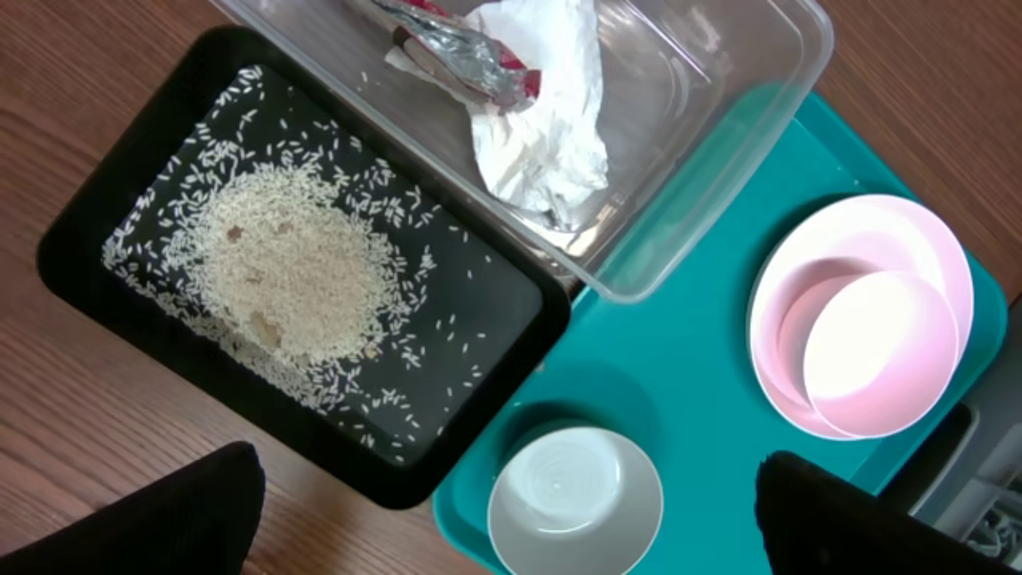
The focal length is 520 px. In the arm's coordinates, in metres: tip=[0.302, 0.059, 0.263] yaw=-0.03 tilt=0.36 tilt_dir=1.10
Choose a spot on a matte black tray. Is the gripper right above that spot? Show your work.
Matte black tray: at (481, 296)
Where the gripper would land: (449, 287)
Offset right in the image ≈ 0.022 m
Offset up in the image ≈ -0.006 m
Image right, in the arm's axes = (cos(yaw), sin(yaw)) = (cos(-0.03), sin(-0.03)) = (1.000, -0.030)
Image up, in the arm's axes = (-sin(yaw), cos(yaw)) = (0.030, 1.000)
Move = offset right · image right + offset up · image up = 0.022 · (1.000, -0.030) + (-0.006) · (0.030, 1.000) = (0.022, -0.007) m
Target = tip + move = (0.302, 0.059) + (0.022, -0.007) = (0.324, 0.052) m
Length of the move = √(0.022² + (-0.007)²) = 0.023 m
Lined up (within 0.02 m)? 0.023 ≥ 0.02, so no
